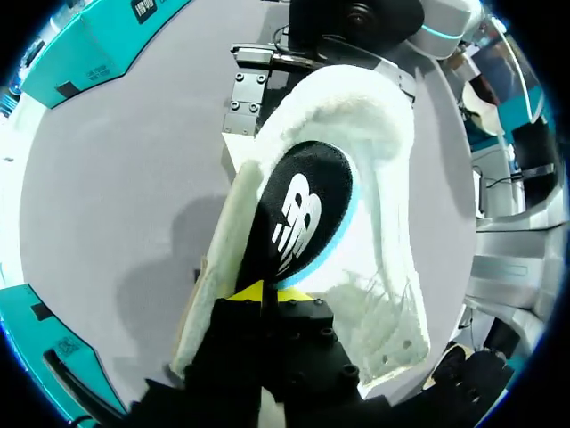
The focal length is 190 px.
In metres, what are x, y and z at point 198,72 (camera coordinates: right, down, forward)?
(-0.091, -0.159, 0.155)

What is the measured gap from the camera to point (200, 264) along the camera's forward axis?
0.15m

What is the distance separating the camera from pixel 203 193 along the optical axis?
15.1 centimetres

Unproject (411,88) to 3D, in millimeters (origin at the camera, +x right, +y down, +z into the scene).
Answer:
(93, -88, 85)

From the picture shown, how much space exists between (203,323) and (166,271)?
0.328ft

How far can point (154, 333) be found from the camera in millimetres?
135

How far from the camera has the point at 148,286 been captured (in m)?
0.14

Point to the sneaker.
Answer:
(384,152)

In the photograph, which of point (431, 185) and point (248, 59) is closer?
point (248, 59)

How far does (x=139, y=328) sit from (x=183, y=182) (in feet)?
0.55

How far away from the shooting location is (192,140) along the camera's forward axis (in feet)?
0.50

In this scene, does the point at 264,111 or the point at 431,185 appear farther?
the point at 431,185

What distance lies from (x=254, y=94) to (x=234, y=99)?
1.3 centimetres

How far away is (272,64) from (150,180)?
0.14 metres

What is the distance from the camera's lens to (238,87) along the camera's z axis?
101 mm

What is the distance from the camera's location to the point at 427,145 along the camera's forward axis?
18.8 cm

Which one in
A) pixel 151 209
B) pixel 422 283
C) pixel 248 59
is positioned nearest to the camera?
pixel 248 59

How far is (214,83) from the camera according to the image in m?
0.16
